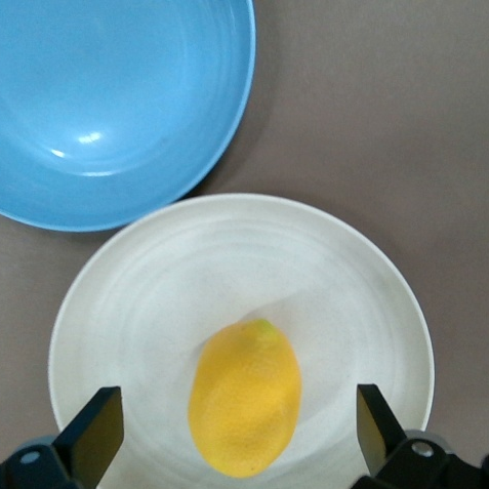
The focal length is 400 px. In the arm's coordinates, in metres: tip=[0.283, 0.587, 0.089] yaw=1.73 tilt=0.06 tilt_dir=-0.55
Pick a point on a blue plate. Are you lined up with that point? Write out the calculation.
Blue plate: at (84, 112)
Where the gripper would land: (247, 352)
Gap right in the picture ≈ -0.096 m
Gap up in the picture ≈ 0.127 m
Picture right, in the arm's axes = (cos(yaw), sin(yaw)) = (cos(1.73), sin(1.73)) = (-0.159, 0.987)
Picture up, in the arm's axes = (-sin(yaw), cos(yaw)) = (-0.987, -0.159)
Move = gap right * picture right + gap up * picture up = -0.096 * (-0.159, 0.987) + 0.127 * (-0.987, -0.159) = (-0.110, -0.115) m
Goal = tip + move = (0.283, 0.587) + (-0.110, -0.115) = (0.173, 0.472) m
Length of the move = sqrt((-0.110)^2 + (-0.115)^2) = 0.159 m
Lined up (within 0.02 m)? 0.159 >= 0.02, so no
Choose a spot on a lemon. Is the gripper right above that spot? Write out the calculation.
Lemon: at (244, 405)
Where the gripper would land: (247, 352)
Gap right in the picture ≈ -0.001 m
Gap up in the picture ≈ -0.022 m
Picture right, in the arm's axes = (cos(yaw), sin(yaw)) = (cos(1.73), sin(1.73)) = (-0.159, 0.987)
Picture up, in the arm's axes = (-sin(yaw), cos(yaw)) = (-0.987, -0.159)
Move = gap right * picture right + gap up * picture up = -0.001 * (-0.159, 0.987) + (-0.022) * (-0.987, -0.159) = (0.022, 0.003) m
Goal = tip + move = (0.283, 0.587) + (0.022, 0.003) = (0.305, 0.590) m
Length of the move = sqrt(0.022^2 + 0.003^2) = 0.022 m
Lined up (within 0.02 m)? 0.022 >= 0.02, so no
